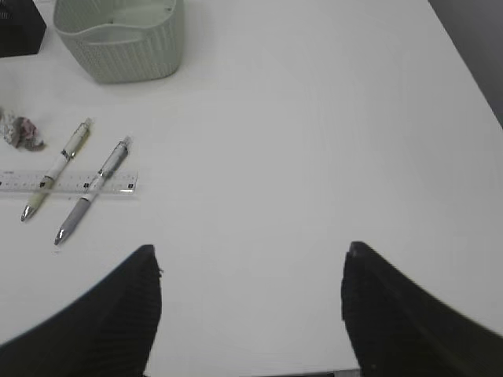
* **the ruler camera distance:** 43.3 cm.
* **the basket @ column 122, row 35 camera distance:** 46.8 cm.
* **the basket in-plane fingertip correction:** Left 14.5 cm, up 3.1 cm.
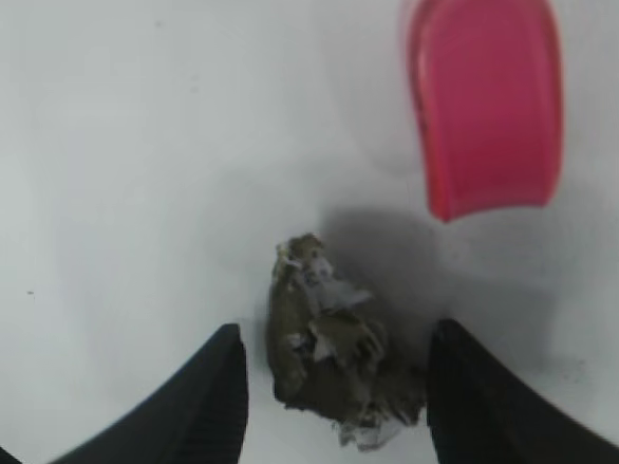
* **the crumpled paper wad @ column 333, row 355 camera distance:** 10.3 cm.
